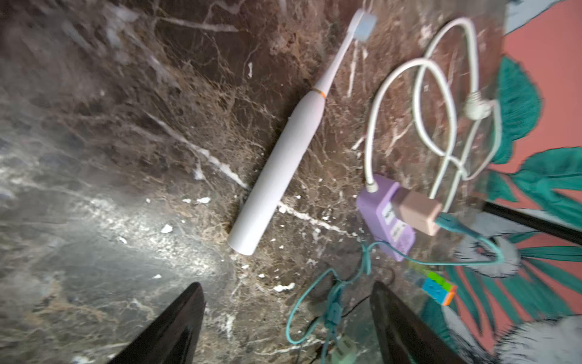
<question>To bring the white electric toothbrush @ 257,211 to the purple power strip @ 391,230, is the motion to the right or to the left in the image?</question>
<answer>right</answer>
<question>In camera depth, does carrying the white electric toothbrush @ 257,211 to the purple power strip @ 391,230 take it farther from the lens or closer to the lens?</question>
<answer>farther</answer>
